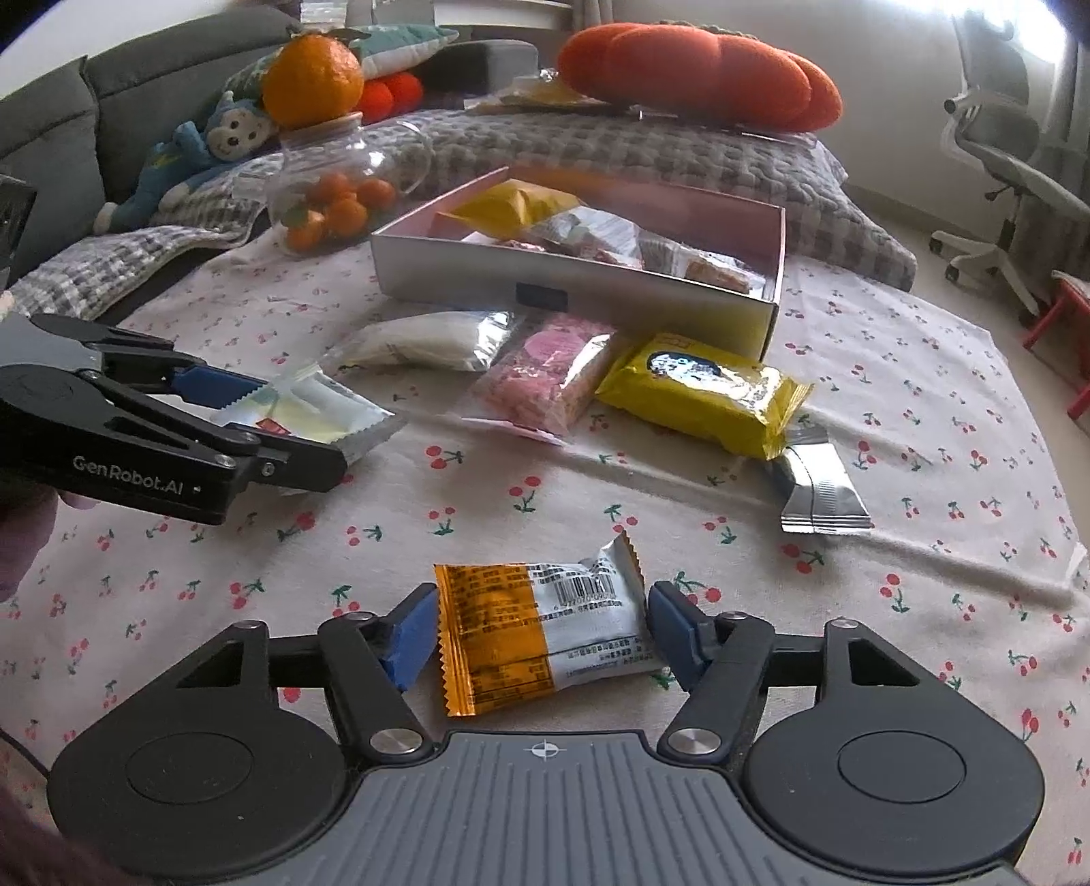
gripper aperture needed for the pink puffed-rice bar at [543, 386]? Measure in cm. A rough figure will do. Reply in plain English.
A gripper closing on the pink puffed-rice bar at [543, 386] needs an opening of about 4 centimetres.

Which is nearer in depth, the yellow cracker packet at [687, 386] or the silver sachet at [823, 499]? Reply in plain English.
In the comparison between the yellow cracker packet at [687, 386] and the silver sachet at [823, 499], the closer to the camera is the silver sachet.

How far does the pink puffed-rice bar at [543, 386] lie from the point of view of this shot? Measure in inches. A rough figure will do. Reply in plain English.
In camera coordinates, the pink puffed-rice bar at [543, 386] has a depth of 8 inches.

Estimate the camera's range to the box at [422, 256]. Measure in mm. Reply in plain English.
The range from the camera to the box at [422, 256] is 286 millimetres.

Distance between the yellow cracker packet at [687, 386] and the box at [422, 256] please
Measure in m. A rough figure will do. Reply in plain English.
The vector from the yellow cracker packet at [687, 386] to the box at [422, 256] has a length of 0.18 metres.

